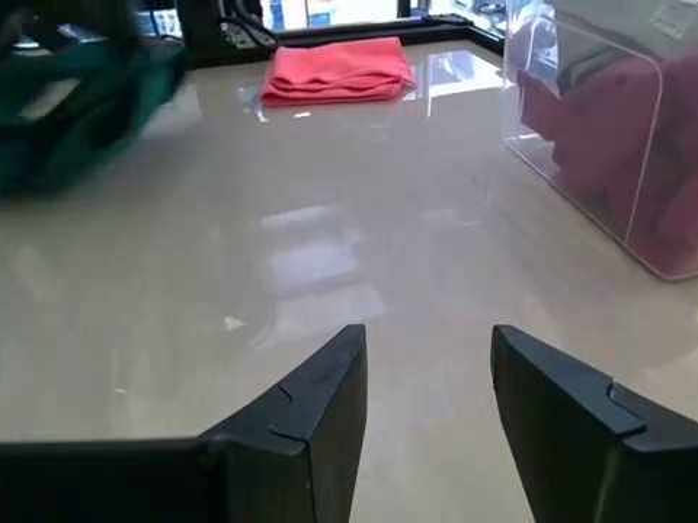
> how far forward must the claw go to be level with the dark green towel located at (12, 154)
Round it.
25 centimetres
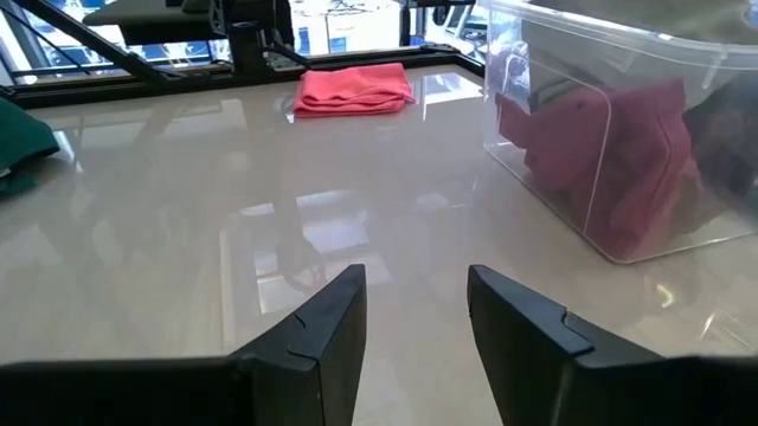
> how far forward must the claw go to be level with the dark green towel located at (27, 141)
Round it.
27 centimetres
